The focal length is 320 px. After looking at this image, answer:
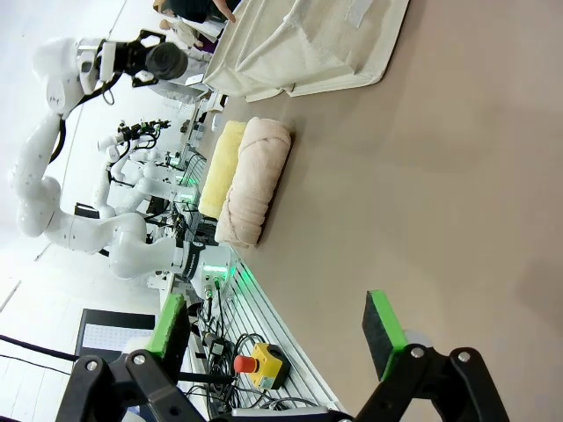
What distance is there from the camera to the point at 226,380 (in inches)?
28.65

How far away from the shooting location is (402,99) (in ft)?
0.983

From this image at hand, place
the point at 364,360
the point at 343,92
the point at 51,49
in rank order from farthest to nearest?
the point at 51,49 → the point at 343,92 → the point at 364,360

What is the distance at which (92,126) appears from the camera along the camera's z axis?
4.087 metres

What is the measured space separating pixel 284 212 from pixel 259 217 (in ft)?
0.169

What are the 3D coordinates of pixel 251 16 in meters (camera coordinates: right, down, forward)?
(-0.060, -0.387, 0.527)

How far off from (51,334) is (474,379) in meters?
4.234

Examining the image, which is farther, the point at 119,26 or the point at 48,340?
the point at 119,26

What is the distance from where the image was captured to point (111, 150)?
1722 mm

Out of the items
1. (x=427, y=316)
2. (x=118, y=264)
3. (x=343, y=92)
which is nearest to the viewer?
(x=427, y=316)

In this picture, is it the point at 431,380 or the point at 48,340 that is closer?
the point at 431,380

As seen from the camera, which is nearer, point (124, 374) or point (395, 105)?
point (124, 374)

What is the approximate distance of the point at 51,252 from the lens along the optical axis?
14.086ft

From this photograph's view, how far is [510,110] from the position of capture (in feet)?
0.608

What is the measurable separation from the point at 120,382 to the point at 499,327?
0.690 ft

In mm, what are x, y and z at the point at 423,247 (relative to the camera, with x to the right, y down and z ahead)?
(114, 24, 240)

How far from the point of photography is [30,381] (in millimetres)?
2167

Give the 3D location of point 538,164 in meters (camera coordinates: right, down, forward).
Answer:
(0.171, -0.035, 0.161)

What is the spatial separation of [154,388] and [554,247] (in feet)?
0.716

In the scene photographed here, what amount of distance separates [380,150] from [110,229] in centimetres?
85.2

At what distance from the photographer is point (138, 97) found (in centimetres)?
425.6

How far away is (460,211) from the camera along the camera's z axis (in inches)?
8.45

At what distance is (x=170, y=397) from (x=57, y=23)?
5.669 m
